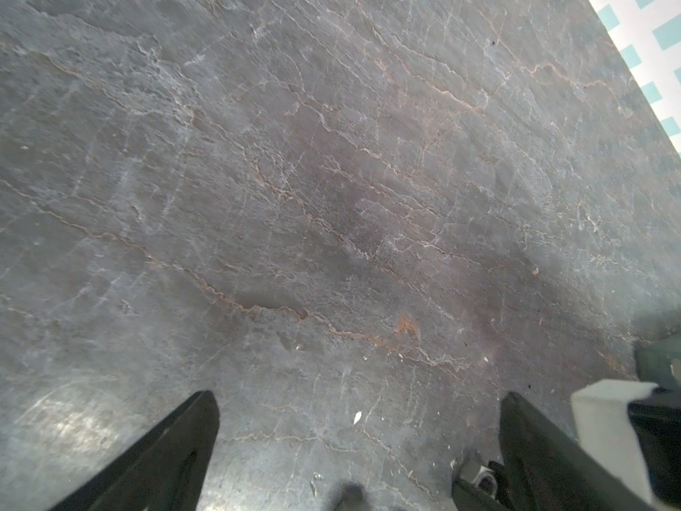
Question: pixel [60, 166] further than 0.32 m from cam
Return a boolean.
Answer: false

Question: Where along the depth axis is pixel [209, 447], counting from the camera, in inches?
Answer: Maybe 4.1 in.

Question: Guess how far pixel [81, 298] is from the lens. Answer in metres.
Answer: Estimated at 0.130 m.

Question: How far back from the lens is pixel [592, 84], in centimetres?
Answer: The camera is 30.8 cm from pixel [592, 84].

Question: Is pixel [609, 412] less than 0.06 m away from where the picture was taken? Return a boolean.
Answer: false

